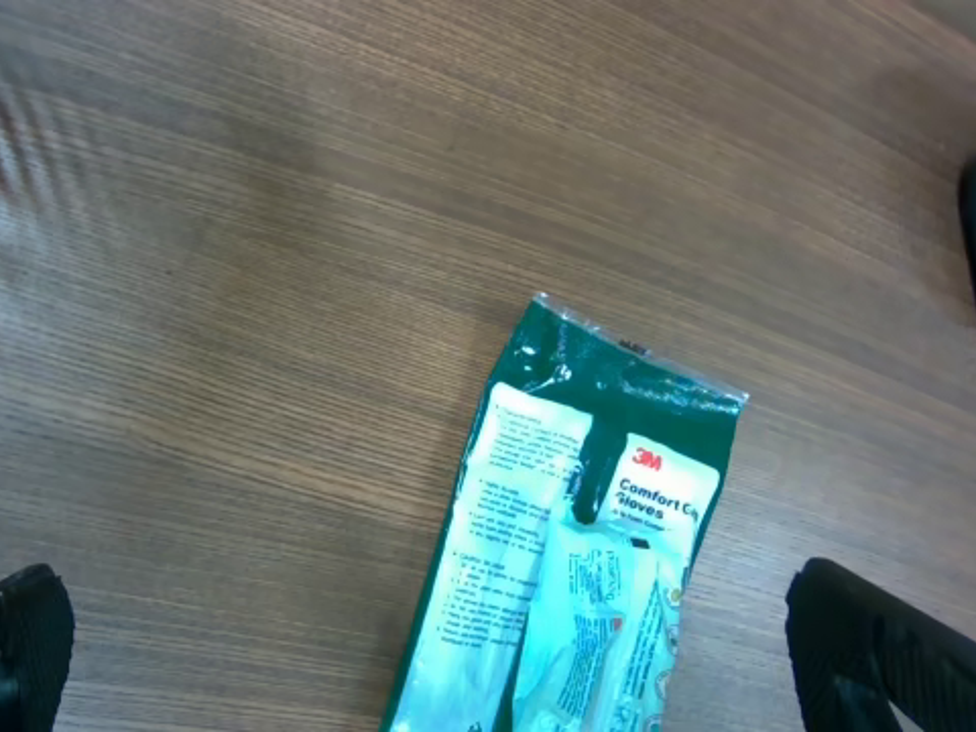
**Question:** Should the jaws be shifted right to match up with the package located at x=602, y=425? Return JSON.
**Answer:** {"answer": true}

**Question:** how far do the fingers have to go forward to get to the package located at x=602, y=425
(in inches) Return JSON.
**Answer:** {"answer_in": 7.9}

